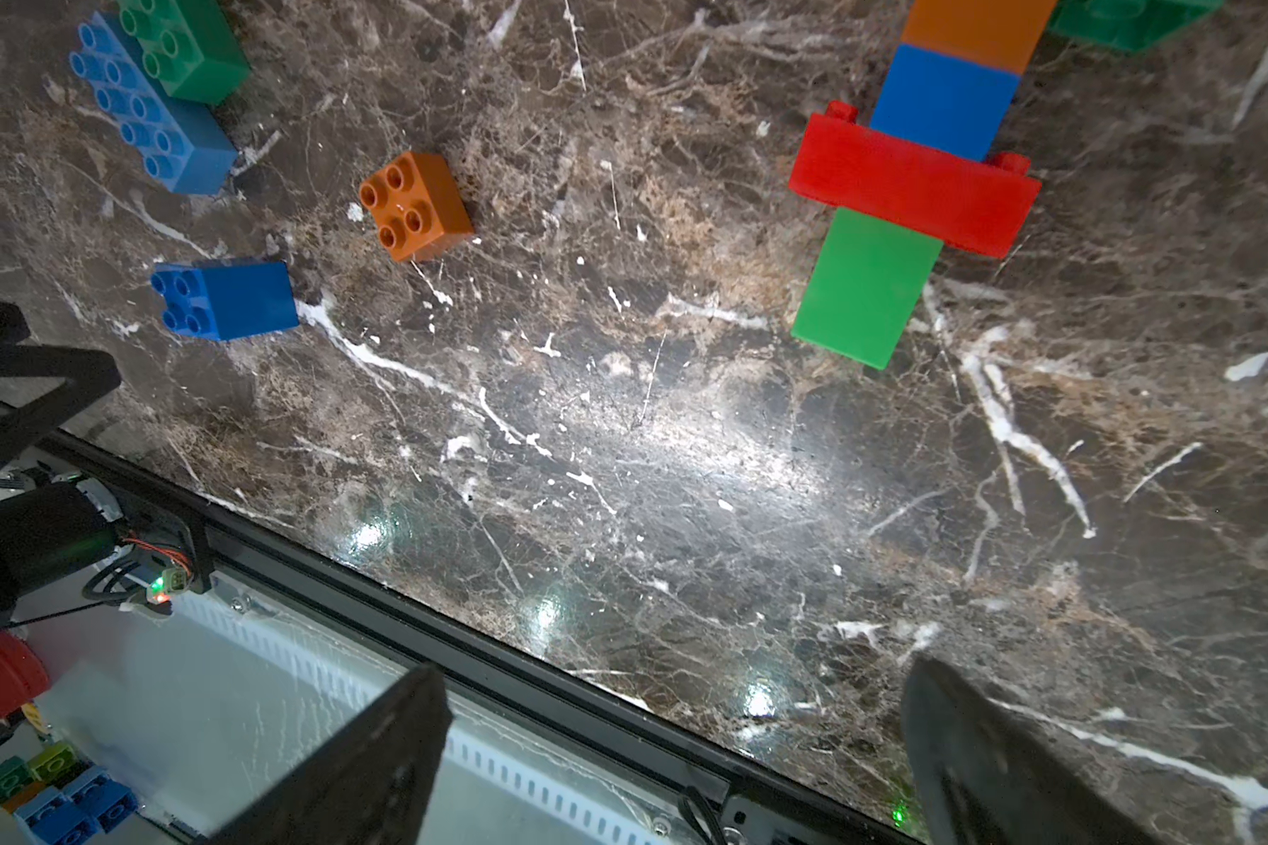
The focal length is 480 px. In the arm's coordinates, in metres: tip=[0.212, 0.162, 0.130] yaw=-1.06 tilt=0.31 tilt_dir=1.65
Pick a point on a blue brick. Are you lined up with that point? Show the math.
Blue brick: at (946, 97)
Where the gripper would land: (763, 448)
Offset right in the picture ≈ 0.045 m
Offset up in the picture ≈ 0.113 m
Picture right, in the arm's axes = (cos(yaw), sin(yaw)) = (cos(-1.06), sin(-1.06)) = (0.489, -0.872)
Picture up, in the arm's axes = (-sin(yaw), cos(yaw)) = (0.872, 0.489)
Move = offset right * picture right + offset up * picture up = 0.045 * (0.489, -0.872) + 0.113 * (0.872, 0.489) = (0.121, 0.016) m
Target = tip + move = (0.212, 0.162) + (0.121, 0.016) = (0.333, 0.178) m
Length of the move = sqrt(0.121^2 + 0.016^2) = 0.122 m
Lined up (within 0.02 m)? 0.122 >= 0.02, so no
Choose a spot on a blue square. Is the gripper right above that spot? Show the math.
Blue square: at (224, 303)
Where the gripper would land: (763, 448)
Offset right in the picture ≈ -0.257 m
Offset up in the picture ≈ 0.051 m
Picture right, in the arm's axes = (cos(yaw), sin(yaw)) = (cos(-1.06), sin(-1.06)) = (0.489, -0.872)
Picture up, in the arm's axes = (-sin(yaw), cos(yaw)) = (0.872, 0.489)
Move = offset right * picture right + offset up * picture up = -0.257 * (0.489, -0.872) + 0.051 * (0.872, 0.489) = (-0.081, 0.249) m
Target = tip + move = (0.212, 0.162) + (-0.081, 0.249) = (0.131, 0.411) m
Length of the move = sqrt((-0.081)^2 + 0.249^2) = 0.262 m
Lined up (within 0.02 m)? 0.262 >= 0.02, so no
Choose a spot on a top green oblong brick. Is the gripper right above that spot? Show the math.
Top green oblong brick: at (191, 53)
Where the gripper would land: (763, 448)
Offset right in the picture ≈ -0.251 m
Offset up in the picture ≈ 0.149 m
Picture right, in the arm's axes = (cos(yaw), sin(yaw)) = (cos(-1.06), sin(-1.06)) = (0.489, -0.872)
Picture up, in the arm's axes = (-sin(yaw), cos(yaw)) = (0.872, 0.489)
Move = offset right * picture right + offset up * picture up = -0.251 * (0.489, -0.872) + 0.149 * (0.872, 0.489) = (0.007, 0.292) m
Target = tip + move = (0.212, 0.162) + (0.007, 0.292) = (0.219, 0.454) m
Length of the move = sqrt(0.007^2 + 0.292^2) = 0.292 m
Lined up (within 0.02 m)? 0.292 >= 0.02, so no
